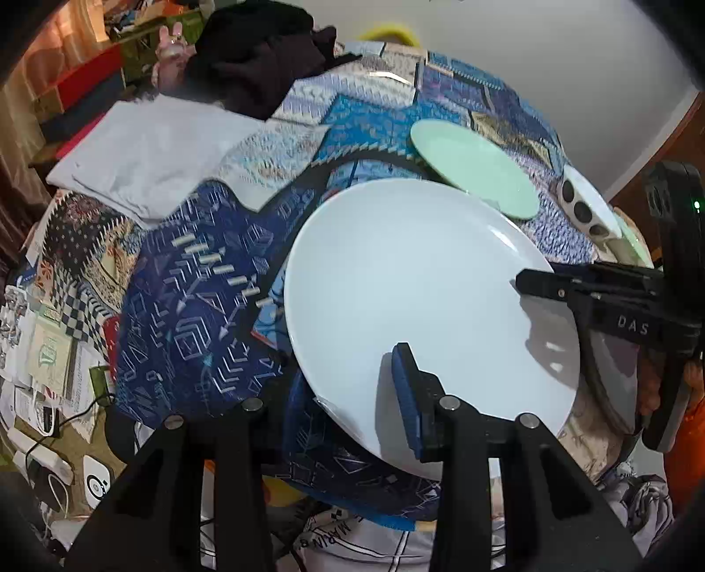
Operator: Need the closer of the large white plate at (423, 286) and the point at (510, 238) to the camera.
A. the large white plate at (423, 286)
B. the point at (510, 238)
Robot: A.
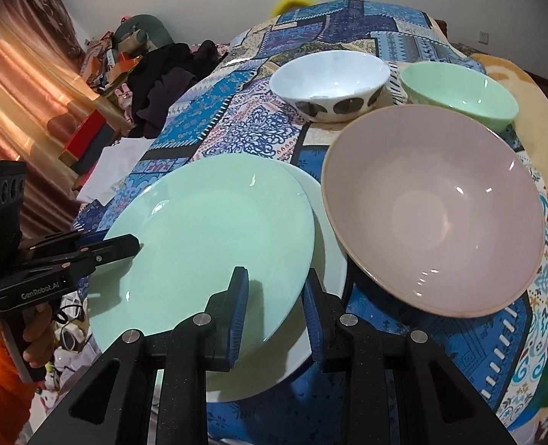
Operator: Need the closer of the white plate at (328, 240) and the white dotted bowl at (328, 77) to the camera.
A. the white dotted bowl
B. the white plate
Robot: B.
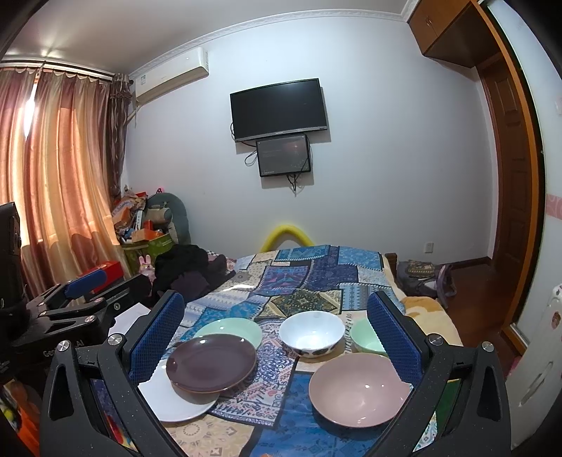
Operator: Need the closer of the small green bowl at (364, 338) and the point at (425, 188) to the camera.
A. the small green bowl at (364, 338)
B. the point at (425, 188)
Robot: A.
